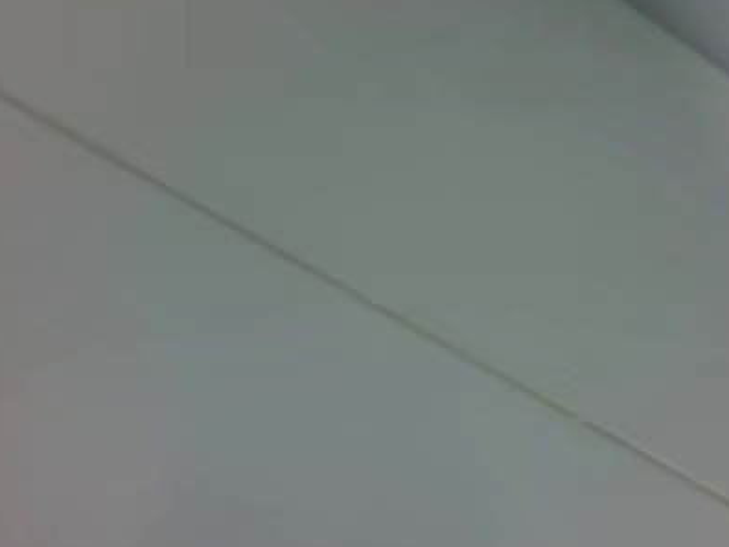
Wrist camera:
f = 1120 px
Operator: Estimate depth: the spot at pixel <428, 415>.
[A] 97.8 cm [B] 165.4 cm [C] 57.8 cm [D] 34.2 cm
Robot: [D] 34.2 cm
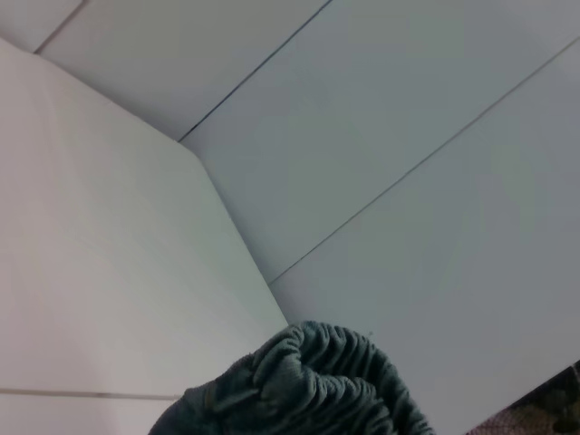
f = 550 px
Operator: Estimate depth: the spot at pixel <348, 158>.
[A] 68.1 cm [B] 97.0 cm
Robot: [B] 97.0 cm
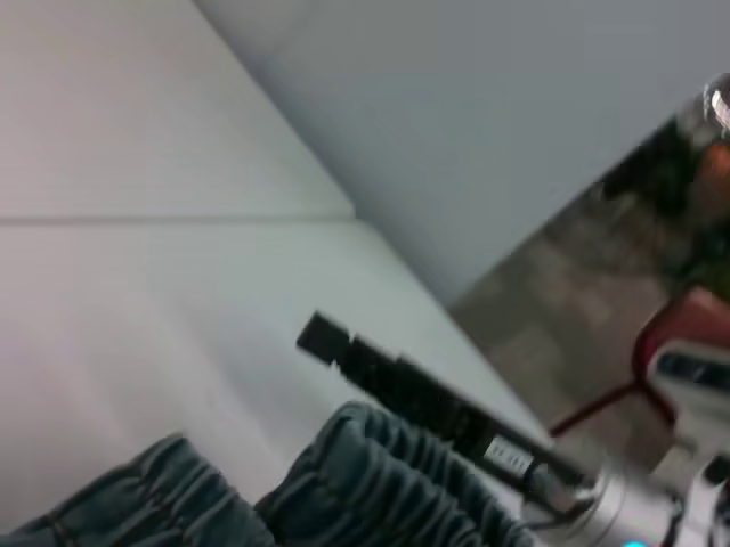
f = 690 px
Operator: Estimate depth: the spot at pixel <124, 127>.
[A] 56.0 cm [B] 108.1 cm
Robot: [A] 56.0 cm
